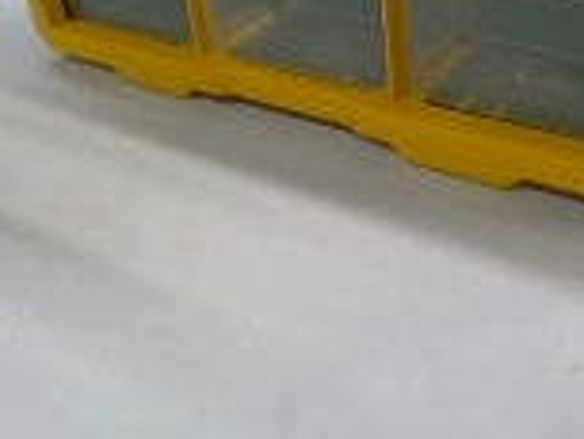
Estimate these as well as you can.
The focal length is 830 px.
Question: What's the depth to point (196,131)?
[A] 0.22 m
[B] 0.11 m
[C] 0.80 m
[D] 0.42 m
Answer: D

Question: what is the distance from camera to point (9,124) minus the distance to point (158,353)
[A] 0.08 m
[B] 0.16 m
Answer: B

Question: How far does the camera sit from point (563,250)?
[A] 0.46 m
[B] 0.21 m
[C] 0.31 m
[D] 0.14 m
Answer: C

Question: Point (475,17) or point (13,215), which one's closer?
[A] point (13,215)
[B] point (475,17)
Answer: B

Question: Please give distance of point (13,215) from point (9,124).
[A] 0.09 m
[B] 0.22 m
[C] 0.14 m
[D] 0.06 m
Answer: A

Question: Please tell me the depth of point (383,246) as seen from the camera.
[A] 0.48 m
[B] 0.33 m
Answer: B

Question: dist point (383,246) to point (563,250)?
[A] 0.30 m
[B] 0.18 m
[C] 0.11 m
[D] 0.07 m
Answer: D

